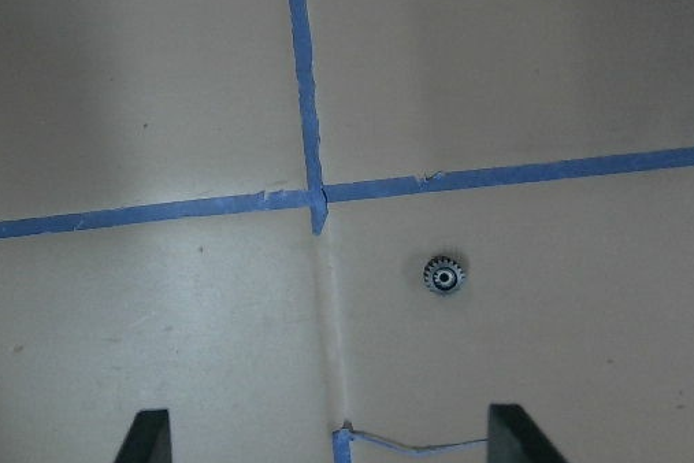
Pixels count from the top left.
- What is the forward (approach-axis) distance from the jaw tips to the small black toothed bearing gear in m? A rough figure will do. Number only.
= 0.20
- Is the target, the small black toothed bearing gear, left or right of where the fingers are?
= right
